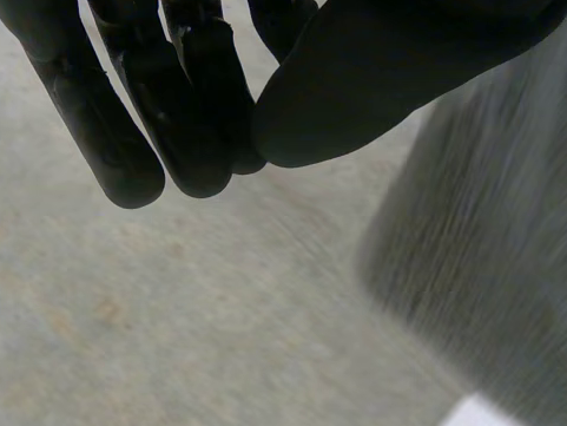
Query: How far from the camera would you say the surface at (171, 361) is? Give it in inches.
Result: approximately 23.0 in
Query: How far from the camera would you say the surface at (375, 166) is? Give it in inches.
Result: approximately 26.0 in
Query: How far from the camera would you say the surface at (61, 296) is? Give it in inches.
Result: approximately 22.8 in
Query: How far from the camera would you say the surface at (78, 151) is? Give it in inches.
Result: approximately 23.9 in
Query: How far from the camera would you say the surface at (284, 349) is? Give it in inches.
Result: approximately 23.8 in
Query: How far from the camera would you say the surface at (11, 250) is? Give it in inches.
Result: approximately 22.8 in
